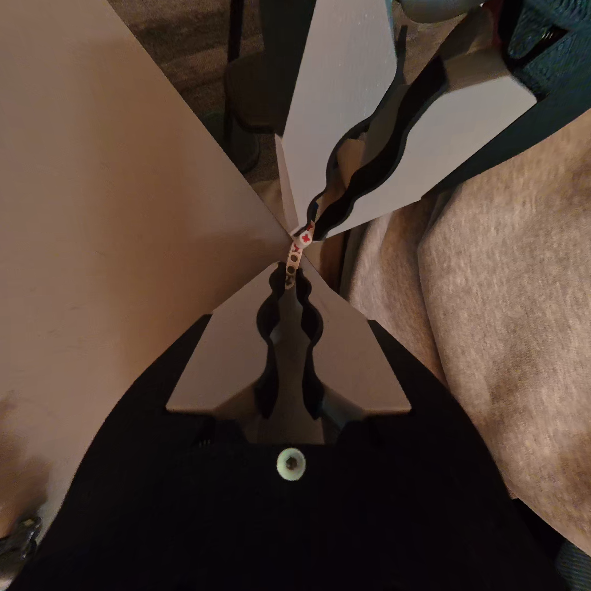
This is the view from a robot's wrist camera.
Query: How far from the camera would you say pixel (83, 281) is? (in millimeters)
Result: 120
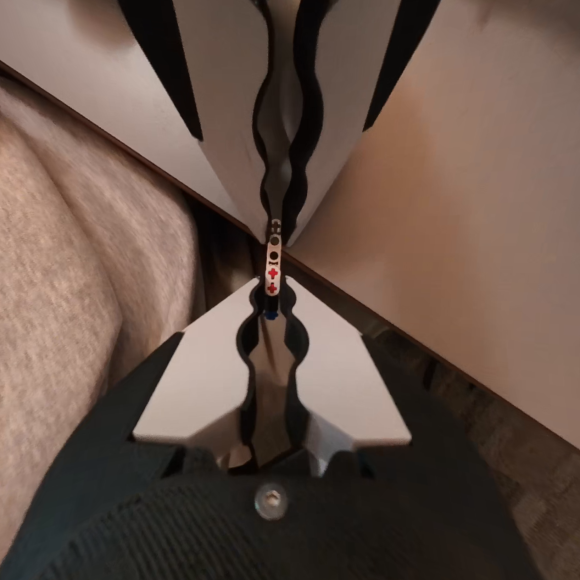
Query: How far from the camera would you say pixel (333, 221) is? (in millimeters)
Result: 163
